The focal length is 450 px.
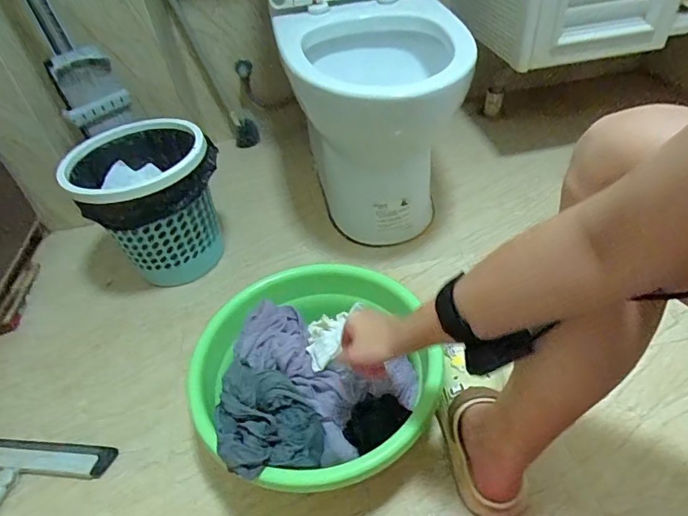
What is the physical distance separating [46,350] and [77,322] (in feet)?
0.23

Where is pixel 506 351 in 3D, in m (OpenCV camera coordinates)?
(0.162, 0.093, 0.451)

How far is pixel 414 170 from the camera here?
86.6 cm

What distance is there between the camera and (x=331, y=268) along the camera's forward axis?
0.79 m

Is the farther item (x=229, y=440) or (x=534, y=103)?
(x=534, y=103)

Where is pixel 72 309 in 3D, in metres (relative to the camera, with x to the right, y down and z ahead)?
(-0.556, 0.106, 0.926)

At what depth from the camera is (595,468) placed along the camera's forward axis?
0.63 m

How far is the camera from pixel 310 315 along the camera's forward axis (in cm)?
80.7

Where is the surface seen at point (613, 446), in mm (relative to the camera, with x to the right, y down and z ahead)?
(386, 269, 646)

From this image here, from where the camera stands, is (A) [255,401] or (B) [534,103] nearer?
(A) [255,401]

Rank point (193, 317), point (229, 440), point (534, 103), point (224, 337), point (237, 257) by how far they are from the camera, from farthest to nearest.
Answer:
1. point (534, 103)
2. point (237, 257)
3. point (193, 317)
4. point (224, 337)
5. point (229, 440)

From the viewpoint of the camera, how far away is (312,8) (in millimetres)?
947

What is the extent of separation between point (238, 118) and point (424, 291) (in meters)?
0.76

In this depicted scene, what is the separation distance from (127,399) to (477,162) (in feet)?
3.11

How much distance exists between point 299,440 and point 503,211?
2.289ft

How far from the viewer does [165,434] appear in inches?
28.27

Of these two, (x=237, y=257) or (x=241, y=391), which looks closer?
(x=241, y=391)

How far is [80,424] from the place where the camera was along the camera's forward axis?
0.75 m

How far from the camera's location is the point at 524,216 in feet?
3.31

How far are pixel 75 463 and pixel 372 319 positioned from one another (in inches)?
20.88

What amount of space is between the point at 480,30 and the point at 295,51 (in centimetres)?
43.7

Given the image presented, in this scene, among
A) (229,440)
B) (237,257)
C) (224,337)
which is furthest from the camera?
(237,257)

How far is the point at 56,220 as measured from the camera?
1.08m
